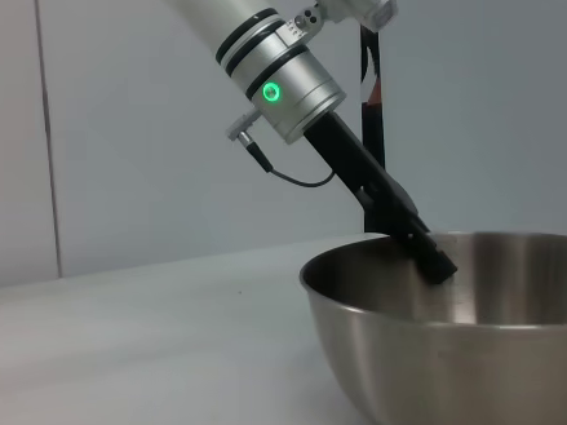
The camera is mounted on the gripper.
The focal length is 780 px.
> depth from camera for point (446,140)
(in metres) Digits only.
0.919
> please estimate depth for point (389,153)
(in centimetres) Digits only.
103.9
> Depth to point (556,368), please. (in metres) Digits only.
0.378
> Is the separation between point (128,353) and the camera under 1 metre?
Yes
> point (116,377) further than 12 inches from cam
Yes
